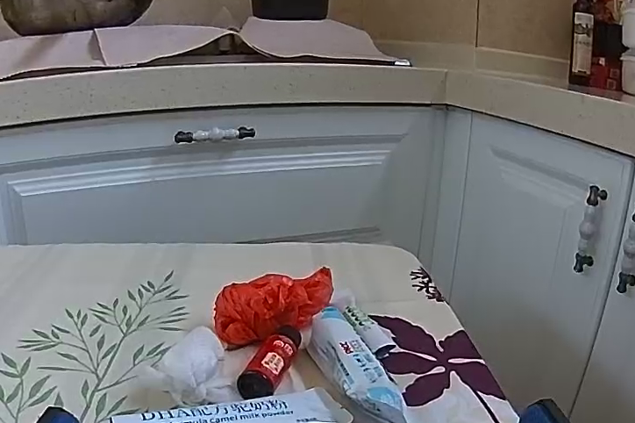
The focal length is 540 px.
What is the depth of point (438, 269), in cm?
101.2
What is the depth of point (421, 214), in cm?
97.8
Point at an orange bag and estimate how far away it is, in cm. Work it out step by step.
Pixel: (248, 311)
Endpoints: (214, 320), (332, 290)
Size in pixels = √((332 - 214)² + (320 - 290)²) = 122 px
Real size ≈ 9.1 cm
Distance = focal length · real size / size in pixels = 540 · 9.1 / 122 = 40.3 cm
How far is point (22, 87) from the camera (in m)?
0.637
